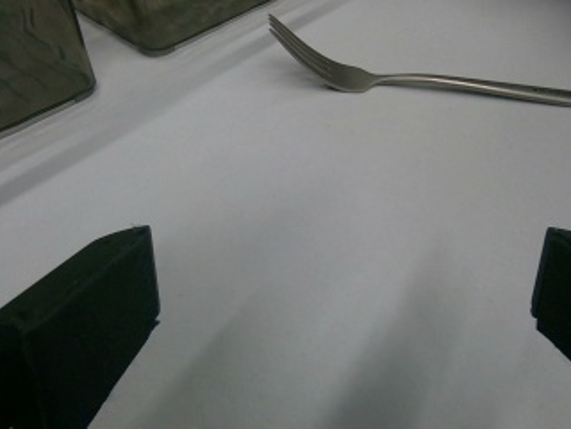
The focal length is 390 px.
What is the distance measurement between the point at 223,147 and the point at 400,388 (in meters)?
0.119

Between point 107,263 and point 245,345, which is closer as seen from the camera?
point 107,263

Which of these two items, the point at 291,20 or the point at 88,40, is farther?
the point at 291,20

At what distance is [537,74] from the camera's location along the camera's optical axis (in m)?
0.240

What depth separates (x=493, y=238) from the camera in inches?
6.20

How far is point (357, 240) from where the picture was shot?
151mm

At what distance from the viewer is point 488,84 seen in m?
0.216

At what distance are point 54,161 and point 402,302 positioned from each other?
5.78 inches

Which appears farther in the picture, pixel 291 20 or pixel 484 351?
pixel 291 20

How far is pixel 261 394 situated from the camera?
115 millimetres

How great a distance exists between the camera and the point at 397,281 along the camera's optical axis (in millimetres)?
142

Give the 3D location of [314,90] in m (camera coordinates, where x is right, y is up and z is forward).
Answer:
(0.016, 0.066, 0.205)

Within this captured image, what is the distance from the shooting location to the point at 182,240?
14.5 cm

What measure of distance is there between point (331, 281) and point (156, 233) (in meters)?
0.066

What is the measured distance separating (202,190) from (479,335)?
117 millimetres

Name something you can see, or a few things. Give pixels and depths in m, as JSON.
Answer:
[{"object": "fork", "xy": [430, 81], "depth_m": 0.215}]

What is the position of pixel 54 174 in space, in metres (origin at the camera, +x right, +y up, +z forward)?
(-0.090, 0.016, 0.157)

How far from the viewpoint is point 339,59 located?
0.226 meters
